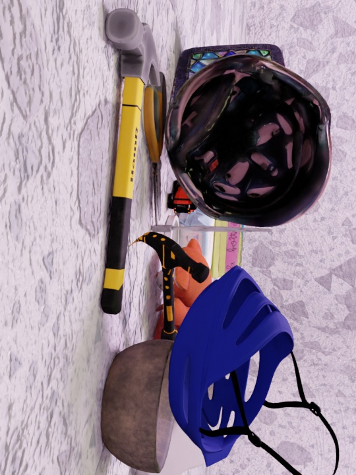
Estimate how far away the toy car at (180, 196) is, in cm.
107.8
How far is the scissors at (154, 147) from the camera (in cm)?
85.9
